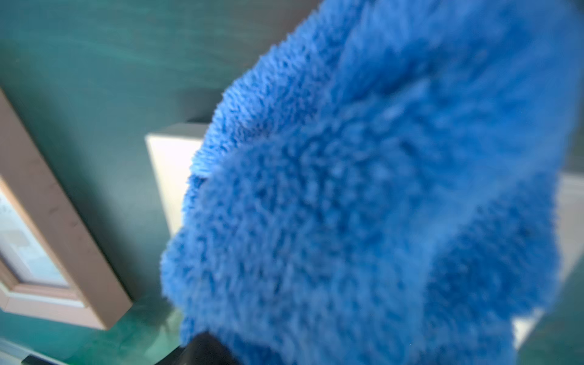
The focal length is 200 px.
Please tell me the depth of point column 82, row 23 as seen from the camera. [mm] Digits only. 89
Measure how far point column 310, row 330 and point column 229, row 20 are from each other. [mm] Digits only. 96
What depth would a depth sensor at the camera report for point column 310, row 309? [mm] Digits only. 47
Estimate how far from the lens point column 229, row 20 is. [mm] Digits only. 76
